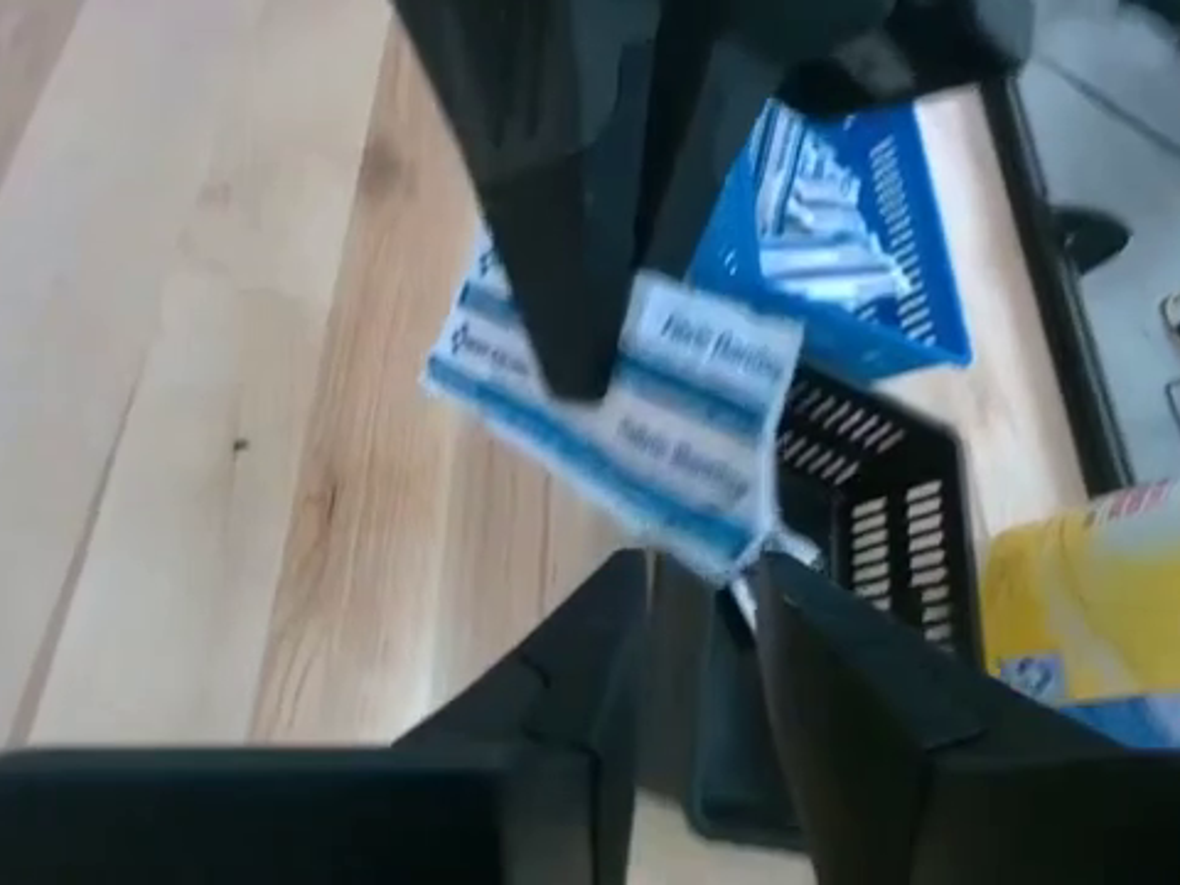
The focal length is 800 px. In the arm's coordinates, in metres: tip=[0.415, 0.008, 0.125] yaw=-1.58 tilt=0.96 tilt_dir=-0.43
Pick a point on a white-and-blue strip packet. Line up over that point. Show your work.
White-and-blue strip packet: pixel (662, 451)
Spot straight below the gripper: (411, 720)
Gap right in the picture: about -0.010 m, ignoring height (the point only appears right of the landing spot because of the viewpoint)
Gap up in the picture: about 0.014 m
Picture right, in the arm's axes = (cos(yaw), sin(yaw)) = (cos(-1.58), sin(-1.58)) = (-0.009, -1.000)
Picture up, in the arm's axes = (-sin(yaw), cos(yaw)) = (1.000, -0.009)
Move = gap right * picture right + gap up * picture up = -0.010 * (-0.009, -1.000) + 0.014 * (1.000, -0.009) = (0.014, 0.010) m
Goal = tip + move = (0.415, 0.008) + (0.014, 0.010) = (0.429, 0.018) m
Distance to move = sqrt(0.014^2 + 0.010^2) = 0.017 m
Lined up already (within 0.02 m)? 0.017 < 0.02, so yes
